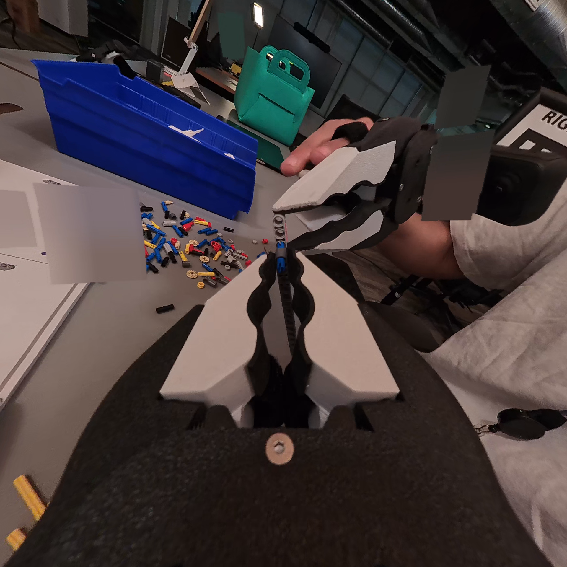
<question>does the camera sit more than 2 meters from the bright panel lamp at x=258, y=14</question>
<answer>Yep.</answer>
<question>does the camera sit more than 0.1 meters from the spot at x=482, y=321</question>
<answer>Yep.</answer>
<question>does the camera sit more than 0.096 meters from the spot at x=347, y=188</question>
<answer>Yep.</answer>
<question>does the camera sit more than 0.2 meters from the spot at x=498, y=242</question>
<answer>Yep.</answer>
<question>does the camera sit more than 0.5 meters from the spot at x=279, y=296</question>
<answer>Nope.</answer>
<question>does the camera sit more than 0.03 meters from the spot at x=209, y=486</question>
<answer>Yep.</answer>
